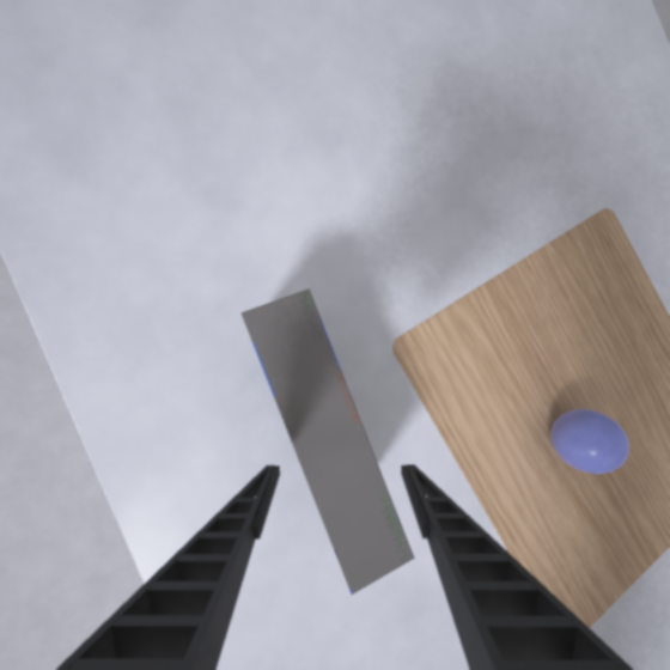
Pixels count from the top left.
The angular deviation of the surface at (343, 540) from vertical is 90°.
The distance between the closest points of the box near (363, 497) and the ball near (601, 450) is 17.3 centimetres.
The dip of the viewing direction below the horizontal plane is 78°.
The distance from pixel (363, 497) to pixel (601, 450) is 21.7 centimetres.
